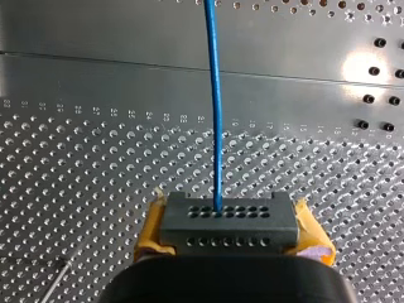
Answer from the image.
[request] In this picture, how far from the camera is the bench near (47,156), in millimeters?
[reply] approx. 461 mm
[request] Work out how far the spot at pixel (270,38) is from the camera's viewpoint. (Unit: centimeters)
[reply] approx. 41.1 cm
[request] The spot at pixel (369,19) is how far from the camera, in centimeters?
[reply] approx. 40.1 cm
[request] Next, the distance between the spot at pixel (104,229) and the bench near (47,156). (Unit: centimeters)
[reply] approx. 11.1 cm
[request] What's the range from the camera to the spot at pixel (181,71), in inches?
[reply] approx. 16.8 in
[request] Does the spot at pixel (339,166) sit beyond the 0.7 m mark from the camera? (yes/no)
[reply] no
